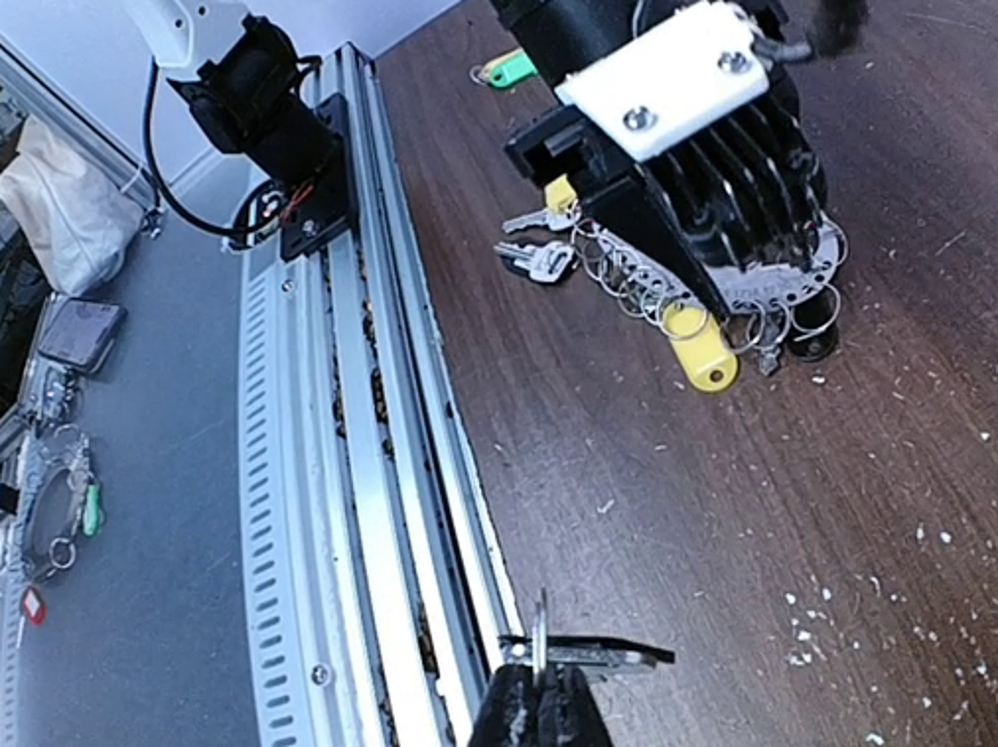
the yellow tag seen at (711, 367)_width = 2.1 cm.
